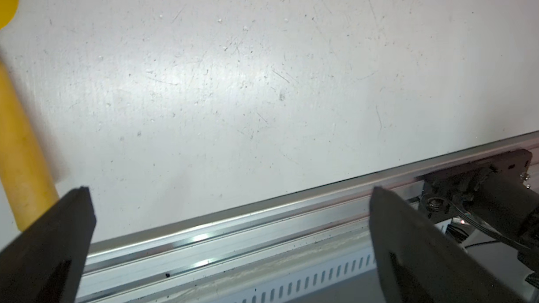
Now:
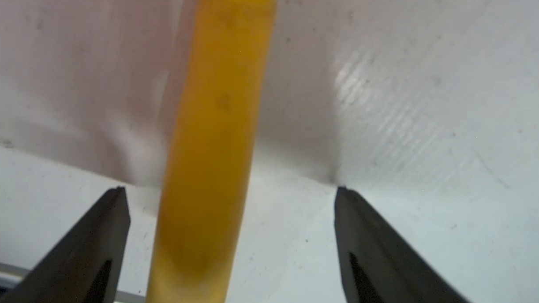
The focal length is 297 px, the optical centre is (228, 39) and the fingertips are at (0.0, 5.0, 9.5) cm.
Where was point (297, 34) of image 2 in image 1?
[29, 67]
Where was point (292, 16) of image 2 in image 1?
[21, 62]
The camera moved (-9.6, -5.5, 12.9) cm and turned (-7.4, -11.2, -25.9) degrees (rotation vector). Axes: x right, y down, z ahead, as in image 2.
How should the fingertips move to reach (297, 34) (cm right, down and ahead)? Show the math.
In image 1: (29, 67)
Lens distortion: small
With the camera's turn undone = (29, 67) rotated by (7.4, 11.2, 25.9) degrees = (116, -41)
Disparity in x = 116 - 297 = -181 px
Pixels from centre = 116 - 228 = -112 px
Depth = (focal length * move right - pixels from centre * move ahead) / disparity = (297 * (-9.6) - (-112) * 12.9) / (-181) = (-2851.2 - (-1444.8)) / (-181) = -1406.4 / (-181) = 7.8 cm
Right of the camera = (x - centre x) * depth / focal length = (297 - 228) * 7.8 / 297 = 1.8 cm
Down from the camera = (y - centre y) * depth / focal length = (34 - 39) * 7.8 / 297 = -0.1 cm
Offset = (right, down, depth) - fingertips = (1.8, -0.1, 7.8) - (0.0, 5.0, 9.5) = (1.8, -5.1, -1.7) cm
Between the fingers? no
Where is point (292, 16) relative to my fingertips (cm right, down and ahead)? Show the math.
In image 1: (21, 62)
Lens distortion: small
With the camera's turn undone = (21, 62) rotated by (7.4, 11.2, 25.9) degrees = (111, -48)
Disparity in x = 111 - 292 = -181 px
Pixels from centre = 111 - 228 = -117 px
Depth = (focal length * move right - pixels from centre * move ahead) / disparity = (297 * (-9.6) - (-117) * 12.9) / (-181) = (-2851.2 - (-1509.3)) / (-181) = -1341.9 / (-181) = 7.4 cm
Right of the camera = (x - centre x) * depth / focal length = (292 - 228) * 7.4 / 297 = 1.6 cm
Down from the camera = (y - centre y) * depth / focal length = (16 - 39) * 7.4 / 297 = -0.6 cm
Offset = (right, down, depth) - fingertips = (1.6, -0.6, 7.4) - (0.0, 5.0, 9.5) = (1.6, -5.6, -2.1) cm
Between the fingers? no
